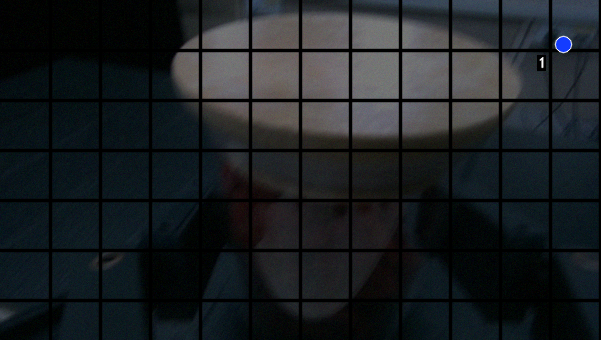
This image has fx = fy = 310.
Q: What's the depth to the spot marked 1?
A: 4.1 feet
